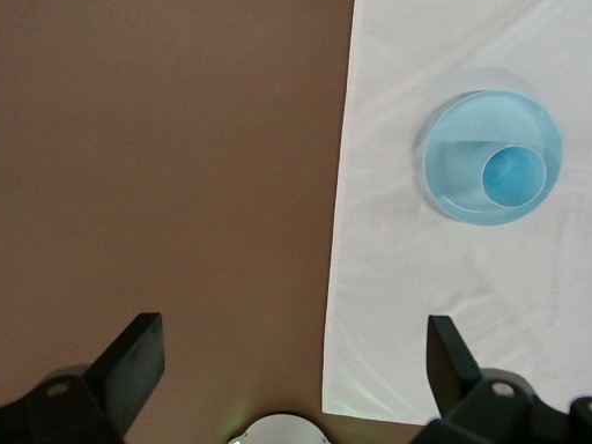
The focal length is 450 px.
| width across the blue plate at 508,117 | 18.5cm. |
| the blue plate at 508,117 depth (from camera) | 59.4cm. |
